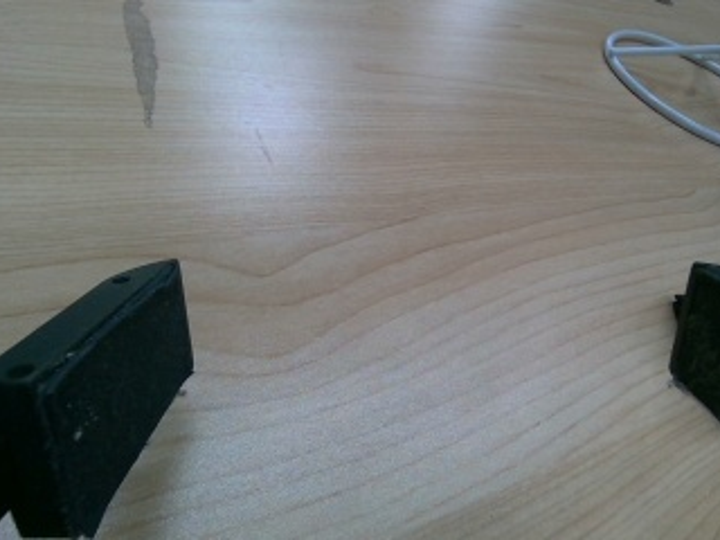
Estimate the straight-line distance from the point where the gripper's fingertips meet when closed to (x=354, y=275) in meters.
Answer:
0.036

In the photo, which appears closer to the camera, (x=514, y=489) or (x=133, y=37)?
(x=514, y=489)

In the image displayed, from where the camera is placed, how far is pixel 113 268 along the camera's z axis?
0.410 feet

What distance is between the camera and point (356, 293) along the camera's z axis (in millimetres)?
140

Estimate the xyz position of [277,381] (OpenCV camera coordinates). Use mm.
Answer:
(-19, 27, 117)

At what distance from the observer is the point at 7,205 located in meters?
0.129

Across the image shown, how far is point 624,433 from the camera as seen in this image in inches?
5.24

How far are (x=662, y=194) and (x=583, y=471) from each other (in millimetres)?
156

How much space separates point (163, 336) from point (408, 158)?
0.129 meters

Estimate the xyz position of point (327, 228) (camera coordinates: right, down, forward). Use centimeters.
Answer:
(-1.0, -1.3, 15.2)

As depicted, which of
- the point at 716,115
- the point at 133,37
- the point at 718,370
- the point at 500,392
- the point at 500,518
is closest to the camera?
the point at 718,370

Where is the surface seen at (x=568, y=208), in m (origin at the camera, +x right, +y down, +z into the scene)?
(0.084, -0.025, 0.194)

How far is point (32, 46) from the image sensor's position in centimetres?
16.9

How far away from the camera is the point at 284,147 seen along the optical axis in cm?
17.0

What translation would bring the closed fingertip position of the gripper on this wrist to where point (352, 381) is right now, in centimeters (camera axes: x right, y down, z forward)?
(-1.6, 2.6, 1.1)

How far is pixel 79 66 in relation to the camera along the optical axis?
0.169 m

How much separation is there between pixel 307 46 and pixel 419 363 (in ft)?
0.514

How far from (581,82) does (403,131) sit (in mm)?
146

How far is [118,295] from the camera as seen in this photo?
0.073m

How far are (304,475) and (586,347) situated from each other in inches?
3.76

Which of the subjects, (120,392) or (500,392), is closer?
(120,392)

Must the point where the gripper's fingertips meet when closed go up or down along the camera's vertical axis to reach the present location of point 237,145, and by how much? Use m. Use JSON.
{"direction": "up", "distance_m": 0.044}

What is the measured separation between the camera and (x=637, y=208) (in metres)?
0.208

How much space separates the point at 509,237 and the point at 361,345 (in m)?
0.076

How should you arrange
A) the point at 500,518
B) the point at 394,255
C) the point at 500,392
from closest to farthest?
the point at 500,518
the point at 500,392
the point at 394,255

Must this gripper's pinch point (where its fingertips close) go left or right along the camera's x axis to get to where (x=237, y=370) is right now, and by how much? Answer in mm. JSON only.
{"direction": "left", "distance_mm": 43}

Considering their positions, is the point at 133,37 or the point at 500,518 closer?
the point at 500,518
